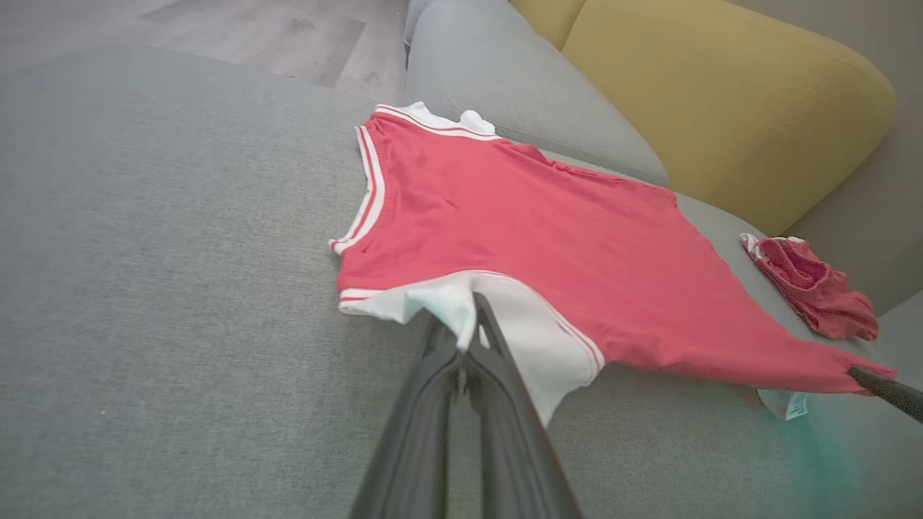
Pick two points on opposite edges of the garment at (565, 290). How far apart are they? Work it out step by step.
True size: about 36.7 cm
Edge pixels: (361, 208), (818, 392)
Size in the image = sqrt((818 - 361)^2 + (392 - 208)^2) = 493 px
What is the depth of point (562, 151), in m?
0.684
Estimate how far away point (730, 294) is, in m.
0.345
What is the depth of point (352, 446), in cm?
17.5
